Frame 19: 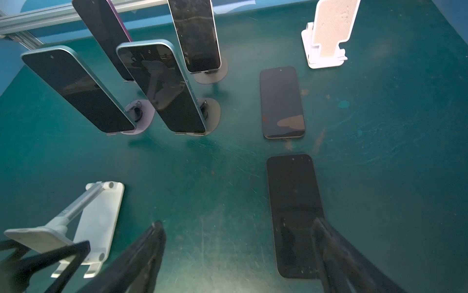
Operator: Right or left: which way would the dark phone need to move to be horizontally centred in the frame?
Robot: right
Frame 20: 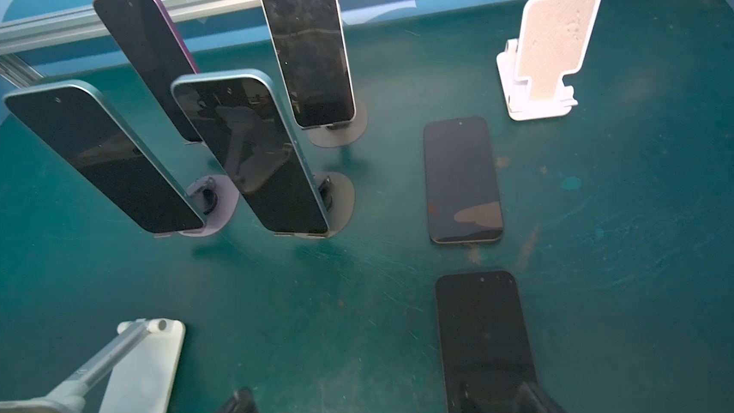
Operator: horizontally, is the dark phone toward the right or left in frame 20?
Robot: left
